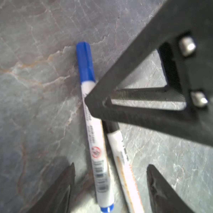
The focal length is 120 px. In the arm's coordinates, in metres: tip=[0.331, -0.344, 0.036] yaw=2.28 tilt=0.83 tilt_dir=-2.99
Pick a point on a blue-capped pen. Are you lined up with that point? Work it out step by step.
Blue-capped pen: at (95, 140)
Going straight down, the gripper lands at: (102, 171)
Gap right in the picture ≈ -0.007 m
Gap up in the picture ≈ 0.024 m
Picture right, in the arm's axes = (cos(yaw), sin(yaw)) = (cos(2.28), sin(2.28)) = (-0.651, 0.759)
Picture up, in the arm's axes = (-sin(yaw), cos(yaw)) = (-0.759, -0.651)
Move = gap right × picture right + gap up × picture up = -0.007 × (-0.651, 0.759) + 0.024 × (-0.759, -0.651) = (-0.014, -0.021) m
New position = tip + move = (0.331, -0.344) + (-0.014, -0.021) = (0.317, -0.365) m
Length of the move = √((-0.014)² + (-0.021)²) = 0.025 m
Lined up (within 0.02 m)? 0.025 ≥ 0.02, so no
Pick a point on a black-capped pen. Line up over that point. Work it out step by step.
Black-capped pen: at (117, 145)
Going straight down, the gripper lands at: (102, 171)
Gap right in the picture ≈ 0.015 m
Gap up in the picture ≈ 0.019 m
Picture right, in the arm's axes = (cos(yaw), sin(yaw)) = (cos(2.28), sin(2.28)) = (-0.651, 0.759)
Picture up, in the arm's axes = (-sin(yaw), cos(yaw)) = (-0.759, -0.651)
Move = gap right × picture right + gap up × picture up = 0.015 × (-0.651, 0.759) + 0.019 × (-0.759, -0.651) = (-0.024, -0.001) m
New position = tip + move = (0.331, -0.344) + (-0.024, -0.001) = (0.307, -0.345) m
Length of the move = √((-0.024)² + (-0.001)²) = 0.024 m
Lined up already (within 0.02 m)? 0.024 ≥ 0.02, so no
